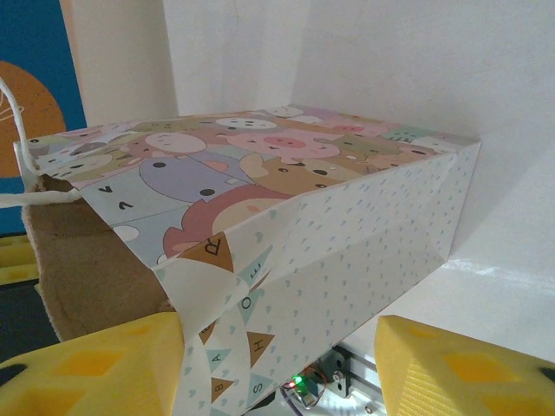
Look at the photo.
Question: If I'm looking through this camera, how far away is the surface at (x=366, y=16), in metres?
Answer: approx. 0.305 metres

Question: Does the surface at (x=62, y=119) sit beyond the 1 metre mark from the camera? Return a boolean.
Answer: false

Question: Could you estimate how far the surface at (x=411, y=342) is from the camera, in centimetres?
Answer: approx. 7.4 centimetres

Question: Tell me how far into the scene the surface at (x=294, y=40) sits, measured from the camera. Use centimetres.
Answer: approx. 36.9 centimetres

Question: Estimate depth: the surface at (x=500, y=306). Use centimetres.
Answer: approx. 28.0 centimetres

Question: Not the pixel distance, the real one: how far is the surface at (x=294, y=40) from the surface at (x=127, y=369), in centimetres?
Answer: approx. 37.6 centimetres

